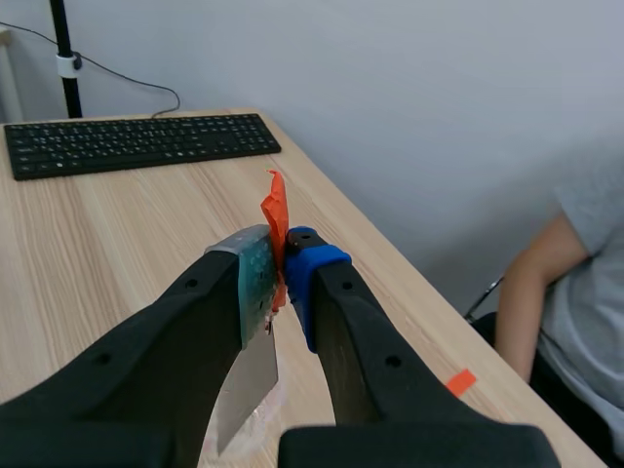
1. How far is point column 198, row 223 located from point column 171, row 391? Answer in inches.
19.2 inches
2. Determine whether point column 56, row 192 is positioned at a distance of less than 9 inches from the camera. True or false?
false
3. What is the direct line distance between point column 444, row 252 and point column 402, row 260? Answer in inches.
17.5 inches
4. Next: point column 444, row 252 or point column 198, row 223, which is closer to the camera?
point column 198, row 223
